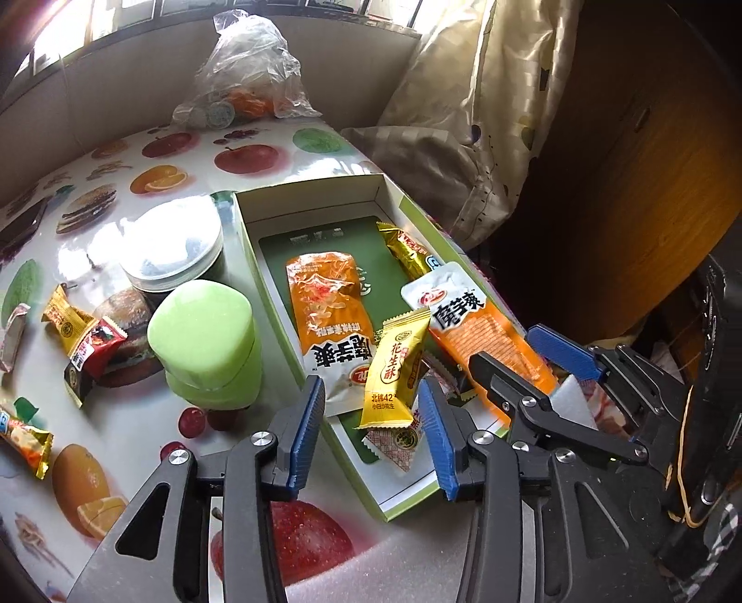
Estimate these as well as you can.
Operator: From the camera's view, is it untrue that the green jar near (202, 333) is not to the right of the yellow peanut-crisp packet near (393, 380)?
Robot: no
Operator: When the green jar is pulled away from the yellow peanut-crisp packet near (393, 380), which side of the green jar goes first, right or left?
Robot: left
